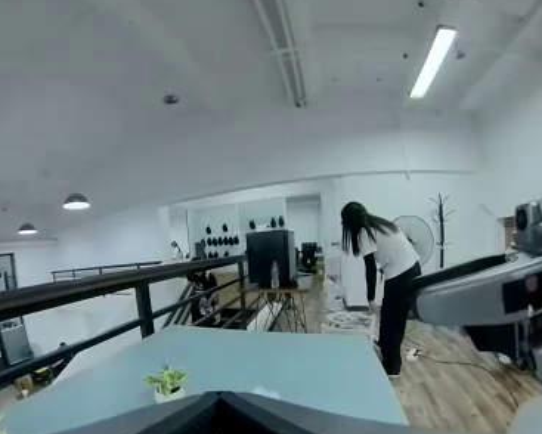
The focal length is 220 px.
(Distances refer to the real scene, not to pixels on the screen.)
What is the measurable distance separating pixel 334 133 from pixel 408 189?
135.6 centimetres

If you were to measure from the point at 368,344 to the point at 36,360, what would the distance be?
1.031 m

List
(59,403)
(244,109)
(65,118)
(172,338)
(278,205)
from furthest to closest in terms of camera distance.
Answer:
(278,205) > (244,109) > (65,118) > (172,338) > (59,403)

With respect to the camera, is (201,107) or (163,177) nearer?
(201,107)

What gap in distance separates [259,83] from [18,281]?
666.0 cm

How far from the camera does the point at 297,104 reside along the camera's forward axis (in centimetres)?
364.2

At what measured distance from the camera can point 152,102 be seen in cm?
308.7

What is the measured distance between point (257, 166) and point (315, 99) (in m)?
1.429

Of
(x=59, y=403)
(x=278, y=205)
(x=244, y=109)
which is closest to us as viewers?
(x=59, y=403)

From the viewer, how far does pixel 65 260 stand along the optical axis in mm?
4063

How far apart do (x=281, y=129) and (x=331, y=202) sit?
5.998 ft

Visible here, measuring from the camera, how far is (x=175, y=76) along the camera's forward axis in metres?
2.740

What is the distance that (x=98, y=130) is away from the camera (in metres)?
3.114

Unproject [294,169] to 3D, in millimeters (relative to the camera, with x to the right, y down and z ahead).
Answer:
(374, -752, 3658)

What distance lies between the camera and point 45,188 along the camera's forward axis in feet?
11.775

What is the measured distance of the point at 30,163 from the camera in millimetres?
2818

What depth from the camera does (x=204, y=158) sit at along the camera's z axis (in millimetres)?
3908

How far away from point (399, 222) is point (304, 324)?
1.964m

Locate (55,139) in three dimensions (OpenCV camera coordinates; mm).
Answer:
(-3451, -1605, 2755)

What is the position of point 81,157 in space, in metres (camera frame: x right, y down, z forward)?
(-3.538, -1.423, 3.482)

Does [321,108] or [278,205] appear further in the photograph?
[278,205]

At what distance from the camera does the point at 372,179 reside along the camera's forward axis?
3446mm
